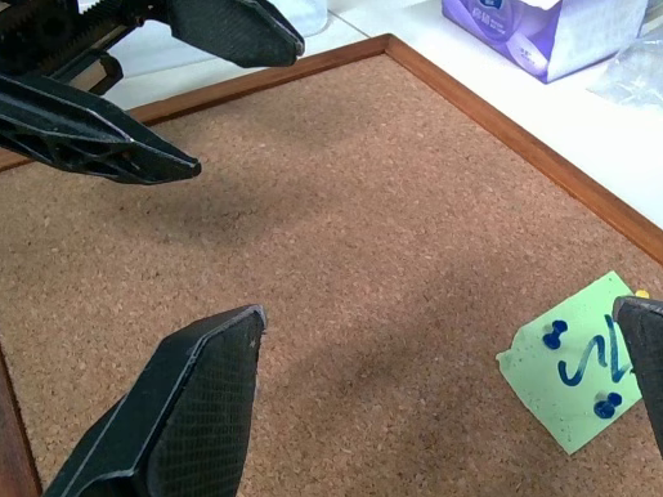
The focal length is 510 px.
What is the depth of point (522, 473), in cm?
17.7
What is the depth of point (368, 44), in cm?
35.3
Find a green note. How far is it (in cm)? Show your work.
Location: (565, 385)
Edges: (549, 312), (626, 408)
Apparent span = sqrt((626 - 549)^2 + (408 - 312)^2) = 123 px
Physical span ≈ 4.9 cm
Depth = focal length * physical span / apparent span = 510 * 4.9 / 123 = 20.3 cm
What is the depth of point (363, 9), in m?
0.412
